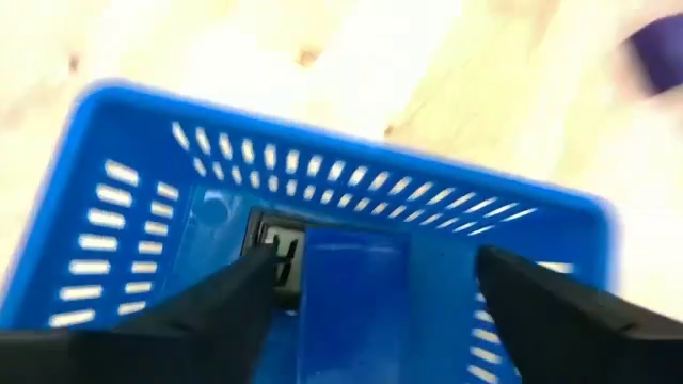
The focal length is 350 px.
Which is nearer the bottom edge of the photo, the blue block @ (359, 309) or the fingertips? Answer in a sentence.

The blue block @ (359, 309) is nearer the bottom of the photo than the fingertips.

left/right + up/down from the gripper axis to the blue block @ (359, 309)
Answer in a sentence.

Along its own axes, the gripper should go toward the blue block @ (359, 309) by 0.4 centimetres to the left and 3.3 centimetres down.

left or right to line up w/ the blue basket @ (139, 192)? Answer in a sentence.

For alignment with the blue basket @ (139, 192), the direction of travel is left.

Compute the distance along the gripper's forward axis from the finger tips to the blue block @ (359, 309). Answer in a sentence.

Only counting the approach direction, the blue block @ (359, 309) is forward of the fingertip plane by 1.5 centimetres.

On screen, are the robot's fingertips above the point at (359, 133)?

No.

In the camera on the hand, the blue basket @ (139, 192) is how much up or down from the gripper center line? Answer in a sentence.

Relative to where the jaws point in the wrist view, the blue basket @ (139, 192) is 1.7 centimetres up.

